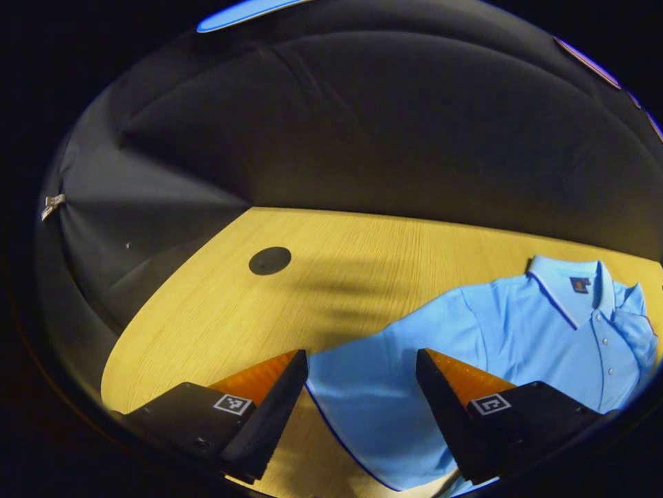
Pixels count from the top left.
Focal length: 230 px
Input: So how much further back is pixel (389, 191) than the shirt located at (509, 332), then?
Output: 117 mm.
